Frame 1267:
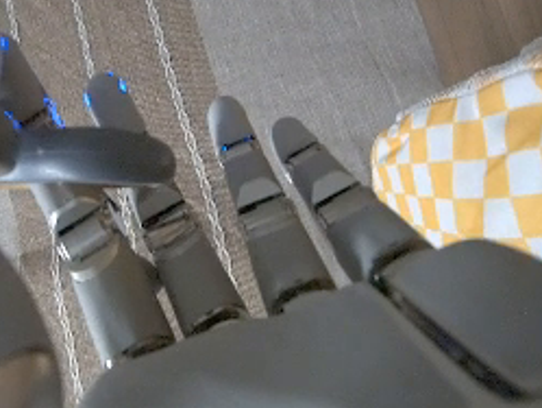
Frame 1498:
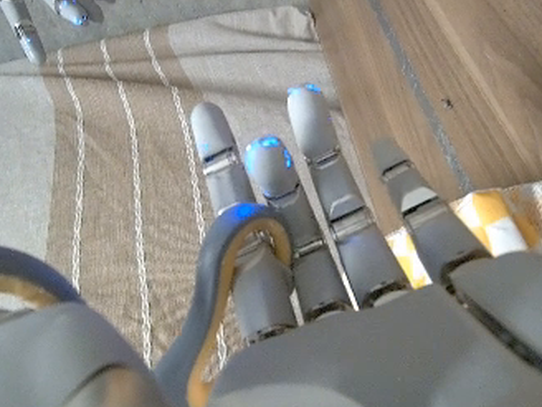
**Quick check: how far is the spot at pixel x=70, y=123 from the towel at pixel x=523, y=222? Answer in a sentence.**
It comes to 33.2 inches.

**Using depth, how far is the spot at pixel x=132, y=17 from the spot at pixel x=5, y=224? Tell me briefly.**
Close to 20.2 inches.

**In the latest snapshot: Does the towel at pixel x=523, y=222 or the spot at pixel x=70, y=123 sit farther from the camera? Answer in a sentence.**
The spot at pixel x=70, y=123 sits farther back.

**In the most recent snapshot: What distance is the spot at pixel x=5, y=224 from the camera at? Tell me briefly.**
Depth: 26.7 inches.

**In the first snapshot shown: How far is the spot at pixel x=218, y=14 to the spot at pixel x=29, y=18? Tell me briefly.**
Around 11.8 inches, point to point.

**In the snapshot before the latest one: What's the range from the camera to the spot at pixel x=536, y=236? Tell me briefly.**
Looks like 10.5 inches.

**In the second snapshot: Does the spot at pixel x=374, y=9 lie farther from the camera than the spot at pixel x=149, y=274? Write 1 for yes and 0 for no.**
0

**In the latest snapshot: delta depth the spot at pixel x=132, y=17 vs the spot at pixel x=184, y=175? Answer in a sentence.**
The spot at pixel x=132, y=17 sits 7.6 inches further back.

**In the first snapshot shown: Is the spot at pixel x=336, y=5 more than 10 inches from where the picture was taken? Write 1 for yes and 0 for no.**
1

